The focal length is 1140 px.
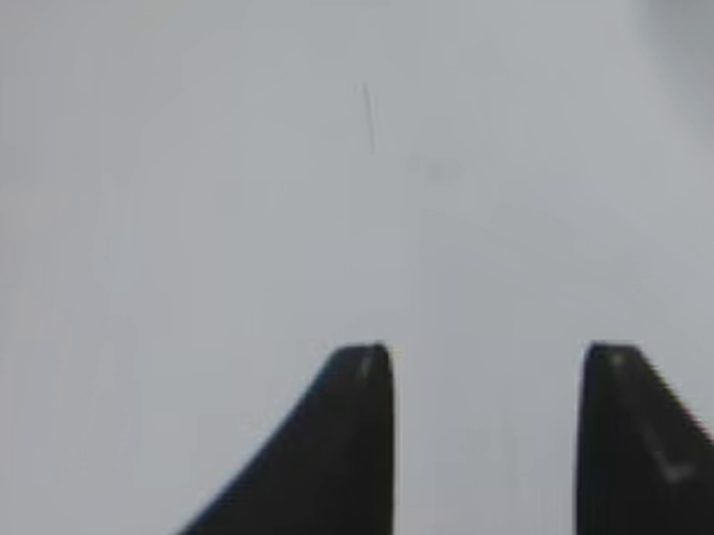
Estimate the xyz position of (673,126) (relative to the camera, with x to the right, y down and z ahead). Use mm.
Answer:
(124, -55, 440)

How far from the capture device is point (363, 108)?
459 mm

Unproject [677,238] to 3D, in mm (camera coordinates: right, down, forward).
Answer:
(117, -10, 411)

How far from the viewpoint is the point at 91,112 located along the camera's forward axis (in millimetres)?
472

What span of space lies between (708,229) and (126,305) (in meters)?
0.21

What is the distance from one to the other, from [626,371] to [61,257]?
350 millimetres

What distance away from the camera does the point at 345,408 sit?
10.3 cm

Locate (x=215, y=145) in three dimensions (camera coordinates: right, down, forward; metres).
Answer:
(-0.056, -0.048, 0.456)

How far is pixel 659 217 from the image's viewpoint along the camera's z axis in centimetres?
41.7

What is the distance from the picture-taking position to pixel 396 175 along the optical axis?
0.44 metres

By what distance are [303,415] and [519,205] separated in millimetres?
331

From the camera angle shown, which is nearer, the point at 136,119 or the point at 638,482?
the point at 638,482

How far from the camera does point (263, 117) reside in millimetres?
462

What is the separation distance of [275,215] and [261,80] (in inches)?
2.77

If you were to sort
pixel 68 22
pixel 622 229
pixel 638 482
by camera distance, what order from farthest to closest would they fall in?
pixel 68 22 → pixel 622 229 → pixel 638 482

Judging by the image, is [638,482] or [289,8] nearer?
[638,482]

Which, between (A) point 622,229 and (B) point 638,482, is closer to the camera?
(B) point 638,482

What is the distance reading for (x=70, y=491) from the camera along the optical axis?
381 mm

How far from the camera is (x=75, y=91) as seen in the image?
1.571 ft

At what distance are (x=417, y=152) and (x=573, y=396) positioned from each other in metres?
0.12

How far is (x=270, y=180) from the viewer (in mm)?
443

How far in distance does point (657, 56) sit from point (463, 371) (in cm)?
16.6

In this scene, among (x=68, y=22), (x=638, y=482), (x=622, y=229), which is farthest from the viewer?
(x=68, y=22)
